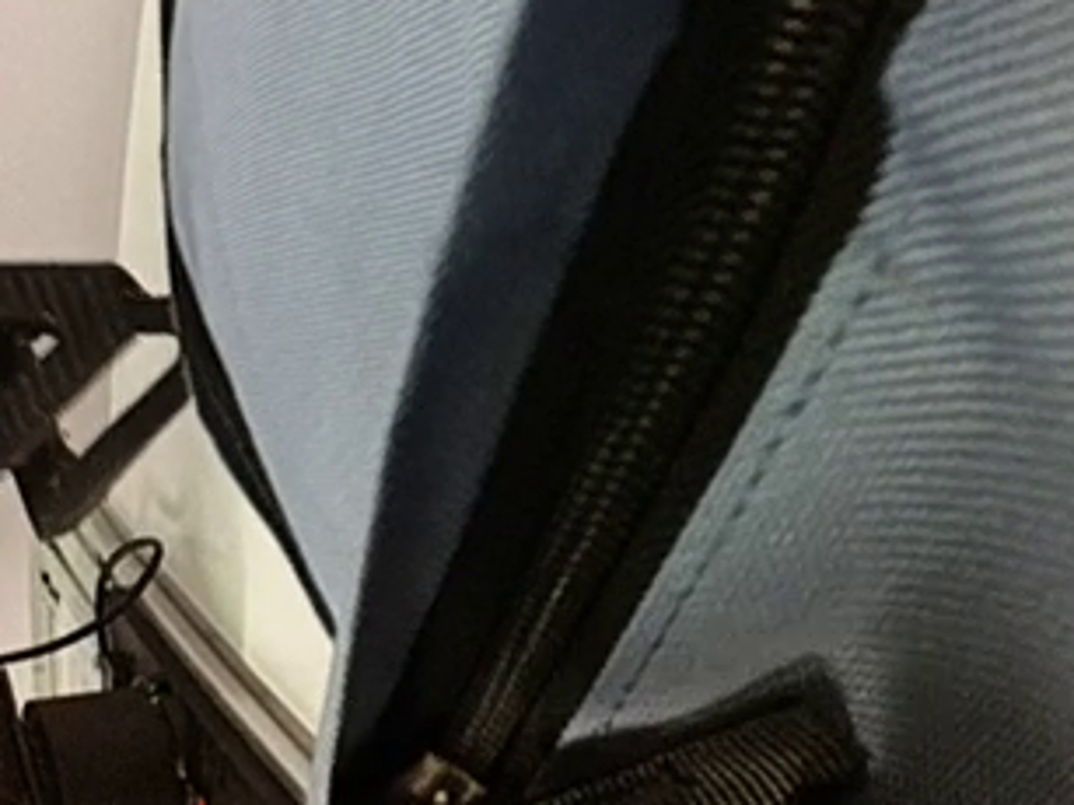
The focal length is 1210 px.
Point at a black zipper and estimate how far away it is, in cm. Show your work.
Pixel: (736, 190)
Edges: (667, 66), (875, 150)
Apparent size = sqrt((875 - 667)^2 + (150 - 66)^2) = 224 px
Real size ≈ 1.4 cm
Distance from the camera = focal length * real size / apparent size = 1210 * 1.4 / 224 = 7.6 cm
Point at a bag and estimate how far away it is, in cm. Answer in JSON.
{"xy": [946, 355], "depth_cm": 7.3}
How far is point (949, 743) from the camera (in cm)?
7.6
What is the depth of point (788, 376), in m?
0.082
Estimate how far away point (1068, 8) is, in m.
0.064
